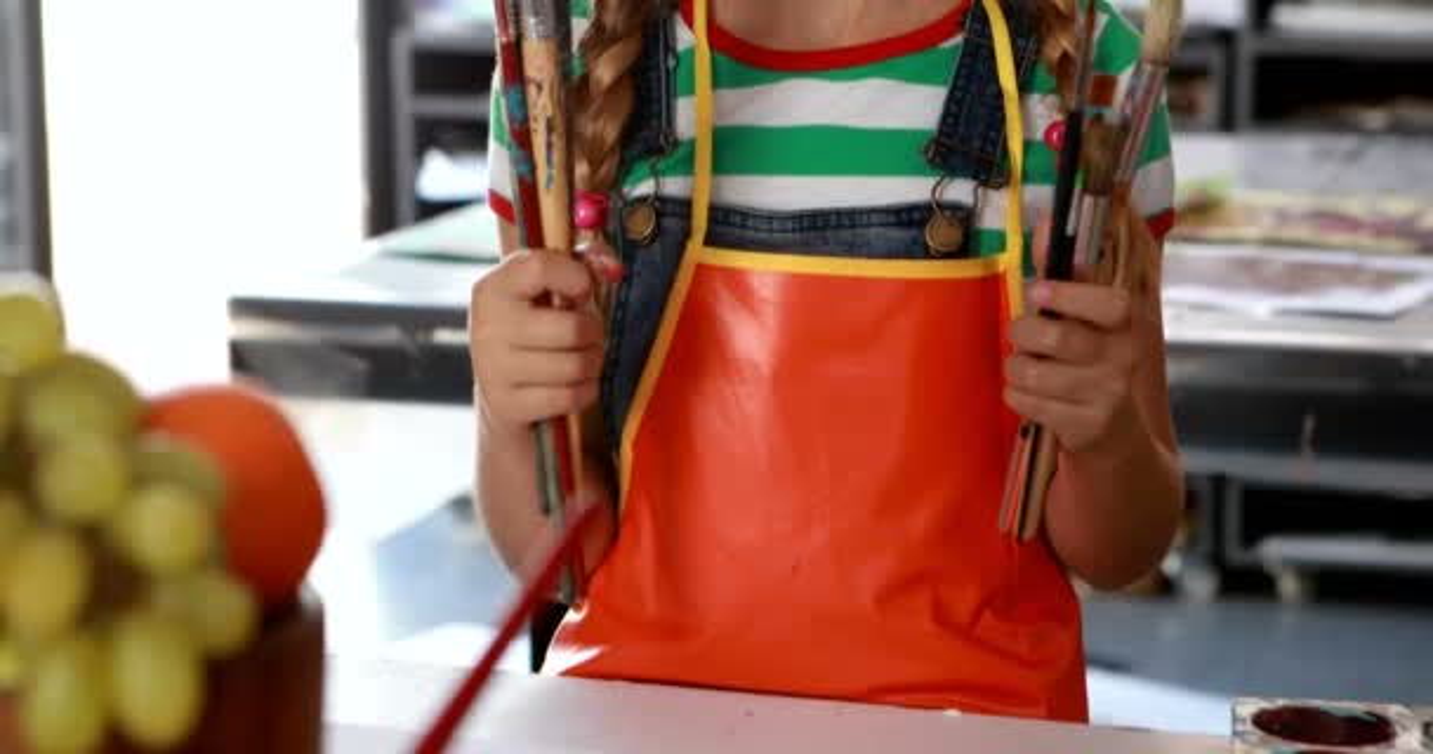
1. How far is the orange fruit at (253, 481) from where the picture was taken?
I'd say 101.7 cm.
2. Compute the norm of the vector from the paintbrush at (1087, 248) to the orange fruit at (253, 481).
Straight line: 47.2 cm.
